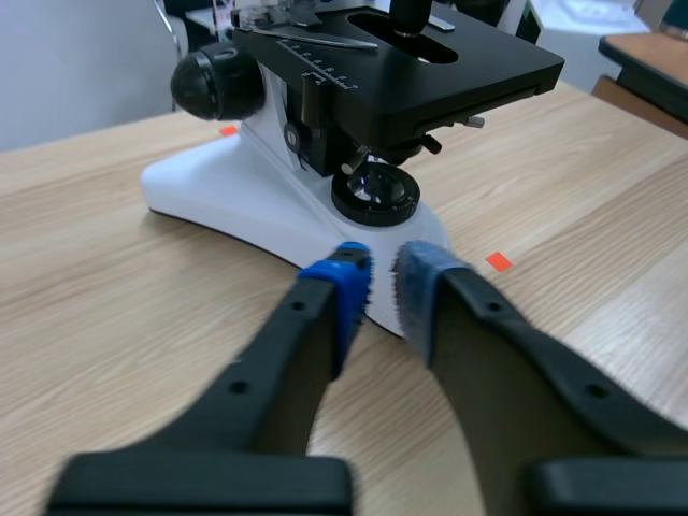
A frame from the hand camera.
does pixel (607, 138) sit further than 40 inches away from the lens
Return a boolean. False
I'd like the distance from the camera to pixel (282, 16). Roughly 9.2 inches.
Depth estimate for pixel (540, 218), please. I'd say 17.2 inches.
